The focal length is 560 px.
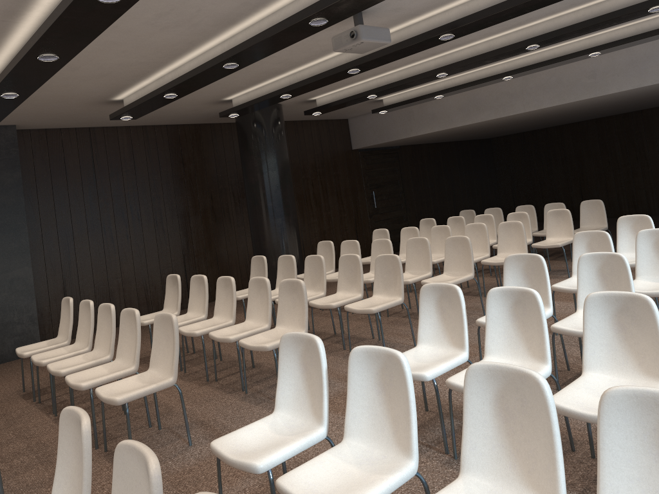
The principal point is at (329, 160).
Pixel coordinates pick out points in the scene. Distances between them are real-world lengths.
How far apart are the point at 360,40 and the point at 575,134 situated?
1123cm

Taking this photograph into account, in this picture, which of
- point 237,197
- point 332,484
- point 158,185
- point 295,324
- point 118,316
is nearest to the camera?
point 332,484

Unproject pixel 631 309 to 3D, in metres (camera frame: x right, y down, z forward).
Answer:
(1.56, 0.77, 2.91)

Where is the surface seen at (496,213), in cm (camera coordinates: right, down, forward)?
(304, 97, 1027)

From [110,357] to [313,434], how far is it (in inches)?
113

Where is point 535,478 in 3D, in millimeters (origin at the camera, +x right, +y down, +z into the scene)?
(724, 1123, 1985)

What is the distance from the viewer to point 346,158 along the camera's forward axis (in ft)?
40.6

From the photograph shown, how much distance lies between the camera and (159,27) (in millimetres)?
4634

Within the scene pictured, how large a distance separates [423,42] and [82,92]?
390 cm

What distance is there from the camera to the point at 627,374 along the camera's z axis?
9.46ft

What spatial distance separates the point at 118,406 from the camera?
501 centimetres

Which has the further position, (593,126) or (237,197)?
(593,126)

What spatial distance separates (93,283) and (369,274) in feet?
14.1

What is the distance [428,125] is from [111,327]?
23.9ft

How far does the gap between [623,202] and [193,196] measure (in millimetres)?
10100

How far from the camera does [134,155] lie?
366 inches

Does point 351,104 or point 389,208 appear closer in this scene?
point 351,104

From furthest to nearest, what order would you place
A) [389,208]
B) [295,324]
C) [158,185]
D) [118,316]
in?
[389,208] → [158,185] → [118,316] → [295,324]

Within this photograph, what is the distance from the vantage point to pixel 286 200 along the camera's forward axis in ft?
29.5

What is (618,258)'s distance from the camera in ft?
13.4

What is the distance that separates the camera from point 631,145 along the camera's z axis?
13.3 metres

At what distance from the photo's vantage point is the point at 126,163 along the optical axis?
919 centimetres

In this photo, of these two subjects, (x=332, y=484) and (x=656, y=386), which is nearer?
(x=332, y=484)
